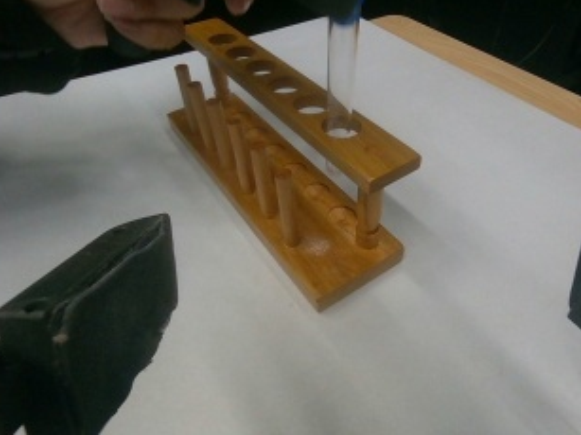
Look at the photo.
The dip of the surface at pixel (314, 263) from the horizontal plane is 1°.
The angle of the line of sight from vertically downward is 45°.
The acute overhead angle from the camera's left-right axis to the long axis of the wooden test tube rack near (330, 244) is 58°.
